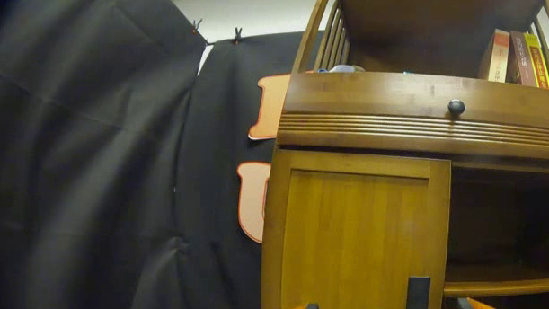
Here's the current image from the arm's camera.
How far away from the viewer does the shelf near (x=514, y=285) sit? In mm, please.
296mm
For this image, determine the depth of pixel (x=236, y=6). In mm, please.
2263mm
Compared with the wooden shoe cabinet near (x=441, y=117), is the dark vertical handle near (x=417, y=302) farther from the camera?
no
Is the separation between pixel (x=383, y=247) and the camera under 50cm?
yes
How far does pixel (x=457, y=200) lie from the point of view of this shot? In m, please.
0.618m
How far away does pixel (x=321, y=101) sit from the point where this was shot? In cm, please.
47.9cm
